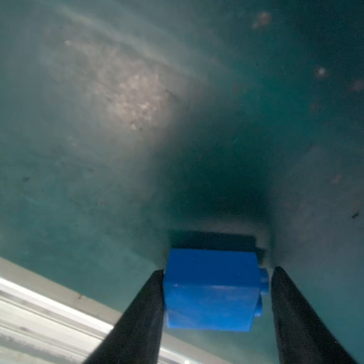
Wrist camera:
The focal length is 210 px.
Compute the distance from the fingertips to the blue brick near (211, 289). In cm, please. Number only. 1.3
